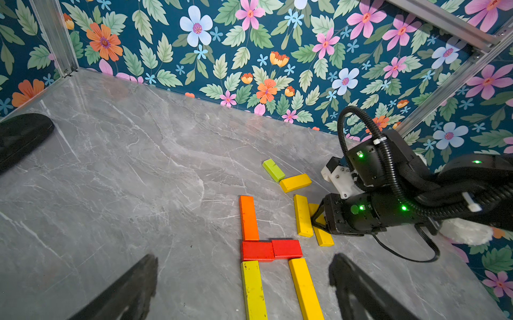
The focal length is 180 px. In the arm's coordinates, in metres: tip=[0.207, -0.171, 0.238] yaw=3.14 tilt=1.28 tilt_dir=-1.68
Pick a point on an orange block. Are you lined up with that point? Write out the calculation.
Orange block: pixel (248, 215)
Where the gripper would land, going straight down: (194, 319)
Gap right in the picture ~ 0.074 m
Gap up in the picture ~ 0.153 m
Picture right, in the arm's axes = (cos(yaw), sin(yaw)) = (cos(3.14), sin(3.14)) = (-1.000, 0.002)
Picture up, in the arm's axes = (-sin(yaw), cos(yaw)) = (-0.002, -1.000)
Move = gap right * picture right + gap up * picture up = 0.074 * (-1.000, 0.002) + 0.153 * (-0.002, -1.000) = (-0.074, -0.153) m
Goal = tip + move = (0.207, -0.171) + (-0.074, -0.153) = (0.133, -0.324) m
Distance to move = sqrt((-0.074)**2 + (-0.153)**2) = 0.170 m
Lined up (within 0.02 m)? 0.170 >= 0.02, so no
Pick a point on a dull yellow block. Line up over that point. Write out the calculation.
Dull yellow block: pixel (305, 230)
Where the gripper would land, going straight down: (194, 319)
Gap right in the picture ~ 0.203 m
Gap up in the picture ~ 0.141 m
Picture right, in the arm's axes = (cos(yaw), sin(yaw)) = (cos(3.14), sin(3.14)) = (-1.000, 0.002)
Picture up, in the arm's axes = (-sin(yaw), cos(yaw)) = (-0.002, -1.000)
Move = gap right * picture right + gap up * picture up = 0.203 * (-1.000, 0.002) + 0.141 * (-0.002, -1.000) = (-0.203, -0.141) m
Goal = tip + move = (0.207, -0.171) + (-0.203, -0.141) = (0.004, -0.312) m
Distance to move = sqrt((-0.203)**2 + (-0.141)**2) = 0.247 m
Lined up before the move (within 0.02 m)? 0.247 >= 0.02, so no
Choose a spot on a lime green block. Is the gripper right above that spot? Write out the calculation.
Lime green block: pixel (269, 166)
Where the gripper would land, going straight down: (194, 319)
Gap right in the picture ~ 0.132 m
Gap up in the picture ~ 0.295 m
Picture right, in the arm's axes = (cos(yaw), sin(yaw)) = (cos(3.14), sin(3.14)) = (-1.000, 0.002)
Picture up, in the arm's axes = (-sin(yaw), cos(yaw)) = (-0.002, -1.000)
Move = gap right * picture right + gap up * picture up = 0.132 * (-1.000, 0.002) + 0.295 * (-0.002, -1.000) = (-0.133, -0.295) m
Goal = tip + move = (0.207, -0.171) + (-0.133, -0.295) = (0.074, -0.466) m
Distance to move = sqrt((-0.133)**2 + (-0.295)**2) = 0.324 m
Lined up (within 0.02 m)? 0.324 >= 0.02, so no
